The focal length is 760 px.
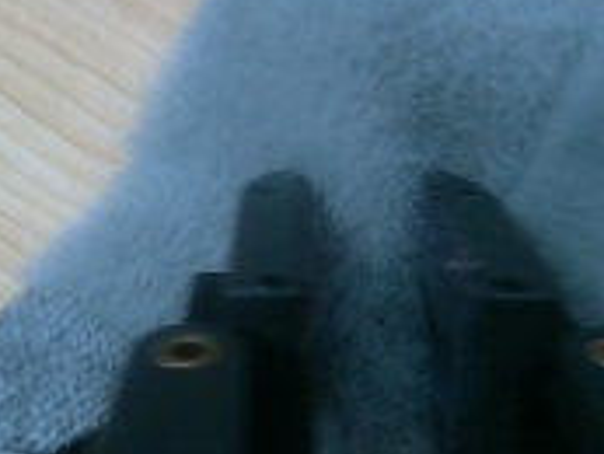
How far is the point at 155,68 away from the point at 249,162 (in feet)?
0.265

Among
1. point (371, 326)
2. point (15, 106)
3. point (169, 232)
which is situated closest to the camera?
point (371, 326)

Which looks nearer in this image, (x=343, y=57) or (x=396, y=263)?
(x=396, y=263)

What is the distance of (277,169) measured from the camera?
0.411 ft

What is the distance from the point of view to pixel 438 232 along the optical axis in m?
0.095

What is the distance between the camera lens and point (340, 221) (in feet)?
0.376

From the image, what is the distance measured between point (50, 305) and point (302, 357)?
0.050m

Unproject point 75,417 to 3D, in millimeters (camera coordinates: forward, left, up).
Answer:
(95, 28, -24)

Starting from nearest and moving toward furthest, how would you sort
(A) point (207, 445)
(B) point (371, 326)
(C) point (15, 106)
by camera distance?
(A) point (207, 445), (B) point (371, 326), (C) point (15, 106)

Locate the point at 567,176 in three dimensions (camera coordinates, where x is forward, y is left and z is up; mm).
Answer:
(115, -40, 8)

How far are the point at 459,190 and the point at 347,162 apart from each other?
0.021 meters

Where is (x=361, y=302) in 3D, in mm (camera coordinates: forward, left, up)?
(105, -8, -10)

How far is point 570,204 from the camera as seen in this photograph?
11.3 cm

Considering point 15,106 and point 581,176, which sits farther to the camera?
point 15,106

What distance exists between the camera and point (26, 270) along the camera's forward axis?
17.8cm

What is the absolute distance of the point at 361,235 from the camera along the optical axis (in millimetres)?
112

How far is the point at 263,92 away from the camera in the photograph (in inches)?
5.27

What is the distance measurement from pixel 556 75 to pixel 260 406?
0.242ft

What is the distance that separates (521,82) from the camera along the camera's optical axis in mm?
120

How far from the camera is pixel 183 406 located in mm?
64

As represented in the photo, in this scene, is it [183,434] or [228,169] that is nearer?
[183,434]
